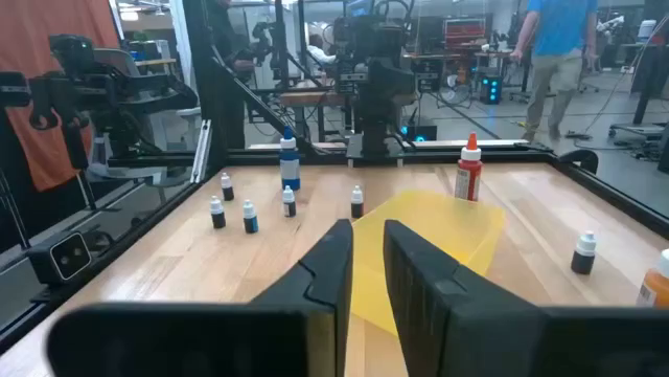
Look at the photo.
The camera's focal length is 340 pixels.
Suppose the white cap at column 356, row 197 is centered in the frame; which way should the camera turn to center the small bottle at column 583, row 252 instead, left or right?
right
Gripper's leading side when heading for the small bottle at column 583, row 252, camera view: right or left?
right
